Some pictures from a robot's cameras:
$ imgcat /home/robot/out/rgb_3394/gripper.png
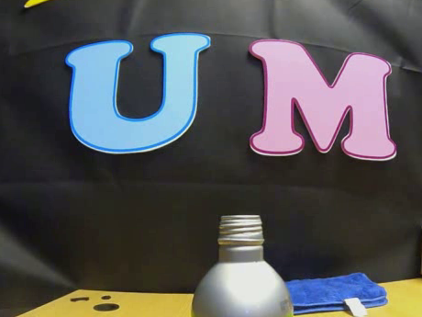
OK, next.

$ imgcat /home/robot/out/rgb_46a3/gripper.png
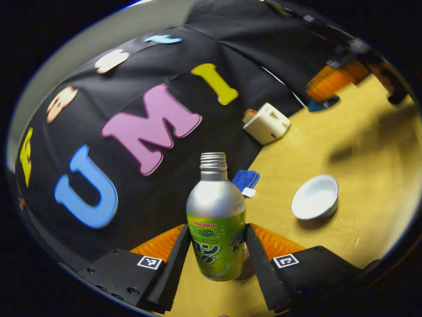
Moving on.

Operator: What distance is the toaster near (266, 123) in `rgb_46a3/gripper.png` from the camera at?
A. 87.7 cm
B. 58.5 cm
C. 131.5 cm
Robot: B
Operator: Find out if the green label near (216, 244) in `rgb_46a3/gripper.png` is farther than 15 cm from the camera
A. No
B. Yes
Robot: A
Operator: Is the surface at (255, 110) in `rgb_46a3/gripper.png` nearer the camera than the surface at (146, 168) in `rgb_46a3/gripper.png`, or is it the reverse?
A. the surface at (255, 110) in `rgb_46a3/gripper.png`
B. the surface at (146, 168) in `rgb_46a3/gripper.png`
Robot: B
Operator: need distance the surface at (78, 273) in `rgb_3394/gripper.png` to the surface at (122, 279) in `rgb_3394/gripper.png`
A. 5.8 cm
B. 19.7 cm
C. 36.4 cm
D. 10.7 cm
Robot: D
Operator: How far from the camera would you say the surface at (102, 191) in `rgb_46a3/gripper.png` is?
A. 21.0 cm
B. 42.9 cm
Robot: B
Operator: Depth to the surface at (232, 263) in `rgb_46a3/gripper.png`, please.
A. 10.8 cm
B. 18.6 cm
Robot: A
